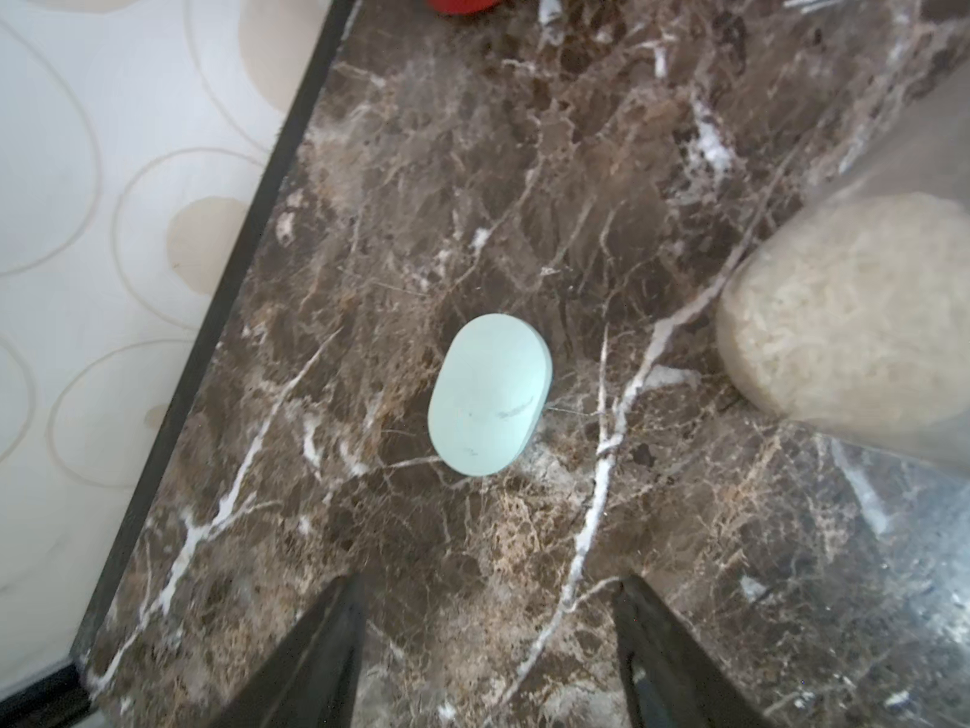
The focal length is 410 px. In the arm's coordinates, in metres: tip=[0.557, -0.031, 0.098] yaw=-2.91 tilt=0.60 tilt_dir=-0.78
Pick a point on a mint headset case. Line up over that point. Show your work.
Mint headset case: at (490, 394)
Where the gripper would land: (552, 499)
Offset right in the image ≈ -0.017 m
Offset up in the image ≈ 0.041 m
Image right, in the arm's axes = (cos(yaw), sin(yaw)) = (cos(-2.91), sin(-2.91)) = (-0.973, -0.230)
Image up, in the arm's axes = (-sin(yaw), cos(yaw)) = (0.230, -0.973)
Move = offset right × image right + offset up × image up = -0.017 × (-0.973, -0.230) + 0.041 × (0.230, -0.973) = (0.026, -0.036) m
Goal = tip + move = (0.557, -0.031) + (0.026, -0.036) = (0.583, -0.067) m
Length of the move = √(0.026² + (-0.036)²) = 0.044 m
Already lined up (within 0.02 m)? 0.044 ≥ 0.02, so no
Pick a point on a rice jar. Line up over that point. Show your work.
Rice jar: at (868, 309)
Where the gripper would land: (552, 499)
Offset right in the image ≈ 0.091 m
Offset up in the image ≈ 0.064 m
Image right, in the arm's axes = (cos(yaw), sin(yaw)) = (cos(-2.91), sin(-2.91)) = (-0.973, -0.230)
Image up, in the arm's axes = (-sin(yaw), cos(yaw)) = (0.230, -0.973)
Move = offset right × image right + offset up × image up = 0.091 × (-0.973, -0.230) + 0.064 × (0.230, -0.973) = (-0.074, -0.083) m
Goal = tip + move = (0.557, -0.031) + (-0.074, -0.083) = (0.483, -0.114) m
Length of the move = √((-0.074)² + (-0.083)²) = 0.111 m
Already lined up (within 0.02 m)? 0.111 ≥ 0.02, so no
